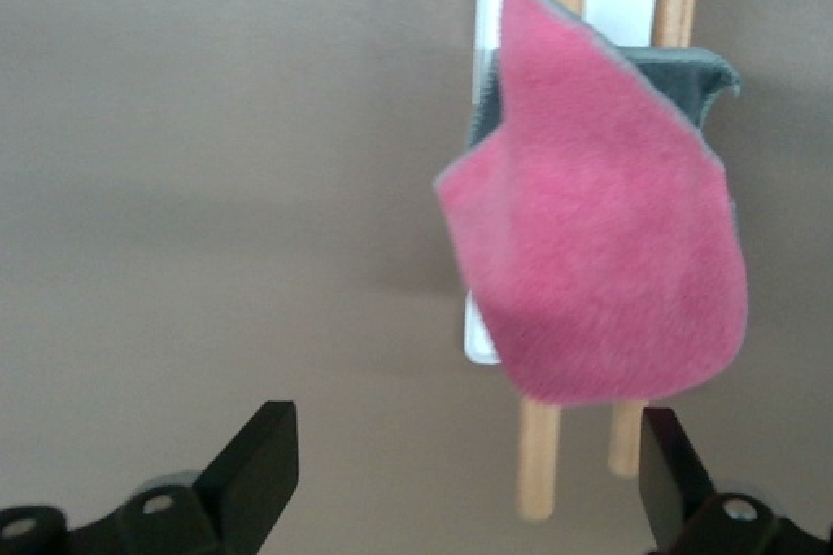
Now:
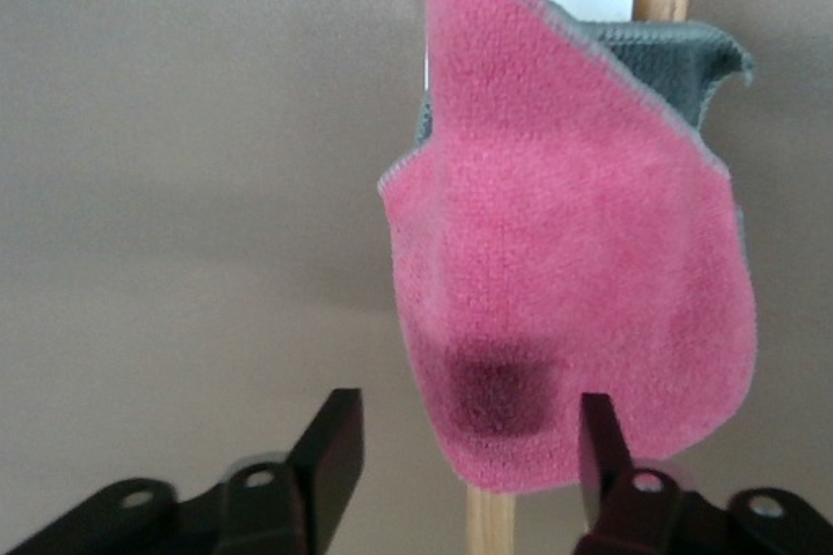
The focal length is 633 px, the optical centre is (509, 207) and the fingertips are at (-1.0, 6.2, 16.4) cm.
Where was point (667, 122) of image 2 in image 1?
[677, 121]
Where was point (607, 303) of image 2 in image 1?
[633, 258]
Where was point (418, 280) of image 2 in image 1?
[483, 247]
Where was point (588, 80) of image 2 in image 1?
[621, 88]
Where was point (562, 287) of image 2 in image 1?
[600, 241]
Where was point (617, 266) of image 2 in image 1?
[640, 228]
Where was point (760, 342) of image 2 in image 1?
[751, 307]
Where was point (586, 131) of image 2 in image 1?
[619, 124]
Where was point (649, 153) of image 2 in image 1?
[664, 143]
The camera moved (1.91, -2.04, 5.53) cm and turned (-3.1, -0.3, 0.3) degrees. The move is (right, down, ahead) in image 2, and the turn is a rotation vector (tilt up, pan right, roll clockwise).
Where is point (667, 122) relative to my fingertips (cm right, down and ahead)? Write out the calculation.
In image 1: (677, 121)
Lens distortion: small
Corrected for the turn = (677, 121) rotated by (3.1, 0.3, -0.3) degrees = (682, 85)
Disparity in y = 85 - 122 = -37 px
Pixels from centre = 85 - 207 = -122 px
Depth = (focal length · move down - pixels from centre · move ahead) / disparity = (633 · (-2.04) - (-122) · 5.53) / (-37) = (-1291.32 - (-674.66)) / (-37) = -616.66 / (-37) = 16.7 cm
Right of the camera = (x - centre x) · depth / focal length = (667 - 509) · 16.7 / 633 = 4.2 cm
Down from the camera = (y - centre y) · depth / focal length = (122 - 207) · 16.7 / 633 = -2.2 cm
From the fingertips = (right, down, depth) - fingertips = (4.2, -2.2, 16.7) - (-1.0, 6.2, 16.4) = (5.2, -8.4, 0.3) cm
Between the fingers? no
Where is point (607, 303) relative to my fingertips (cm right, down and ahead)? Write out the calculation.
In image 1: (633, 258)
Lens distortion: small
Corrected for the turn = (633, 258) rotated by (3.1, 0.3, -0.3) degrees = (636, 223)
Disparity in y = 223 - 303 = -80 px
Pixels from centre = 223 - 207 = 16 px
Depth = (focal length · move down - pixels from centre · move ahead) / disparity = (633 · (-2.04) - 16 · 5.53) / (-80) = (-1291.32 - 88.48) / (-80) = -1379.8 / (-80) = 17.2 cm
Right of the camera = (x - centre x) · depth / focal length = (607 - 509) · 17.2 / 633 = 2.7 cm
Down from the camera = (y - centre y) · depth / focal length = (303 - 207) · 17.2 / 633 = 2.6 cm
From the fingertips = (right, down, depth) - fingertips = (2.7, 2.6, 17.2) - (-1.0, 6.2, 16.4) = (3.7, -3.6, 0.8) cm
Between the fingers? no
